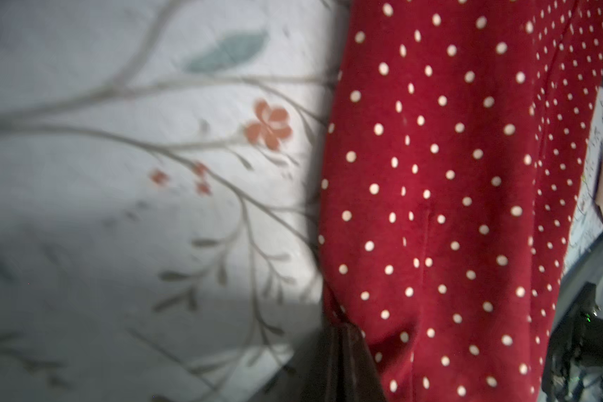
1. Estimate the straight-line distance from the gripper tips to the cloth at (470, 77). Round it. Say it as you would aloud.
Twelve centimetres
